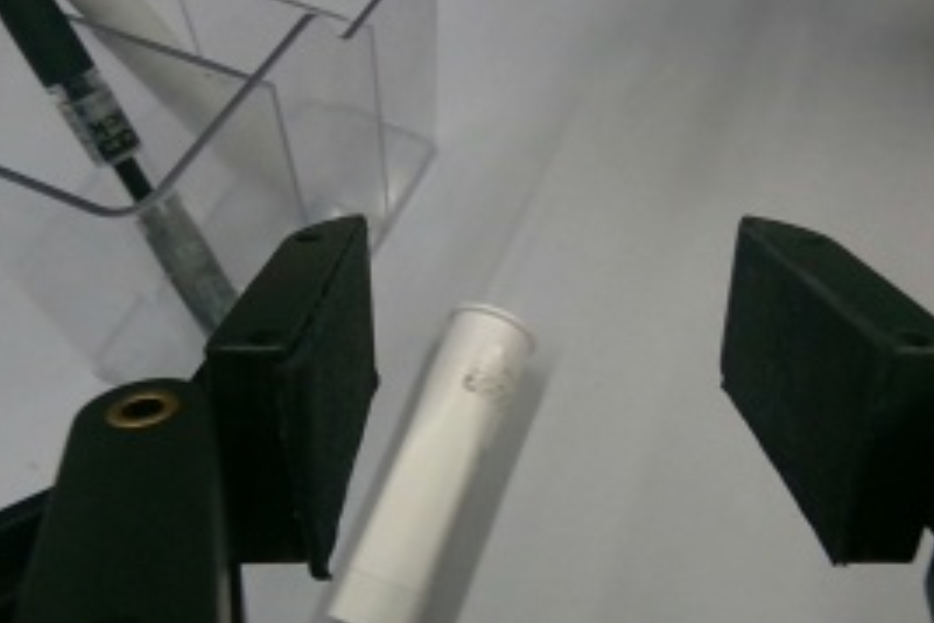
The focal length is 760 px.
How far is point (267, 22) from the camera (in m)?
0.198
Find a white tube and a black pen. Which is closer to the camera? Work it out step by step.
White tube: pixel (487, 344), depth ≈ 20.5 cm
Black pen: pixel (29, 15), depth ≈ 15.2 cm
Depths: 15.2 < 20.5
Answer: black pen
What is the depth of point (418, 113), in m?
0.240
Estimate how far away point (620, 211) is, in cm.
26.4
